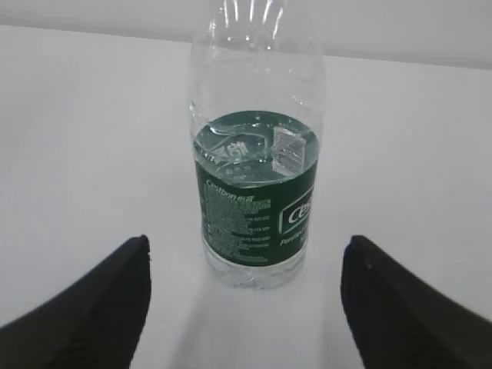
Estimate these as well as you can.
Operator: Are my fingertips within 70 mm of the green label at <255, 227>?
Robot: yep
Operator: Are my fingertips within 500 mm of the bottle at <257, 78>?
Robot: yep
